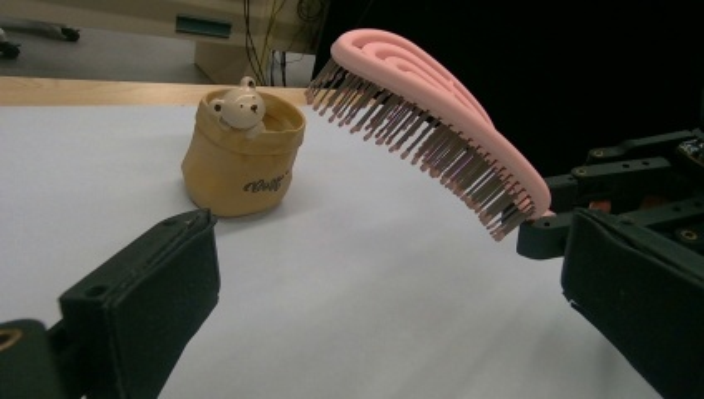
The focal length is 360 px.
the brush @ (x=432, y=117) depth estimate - 5.3 in.
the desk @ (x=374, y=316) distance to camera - 10.0 in.
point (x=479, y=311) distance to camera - 11.7 in.
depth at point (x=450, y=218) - 15.8 in.
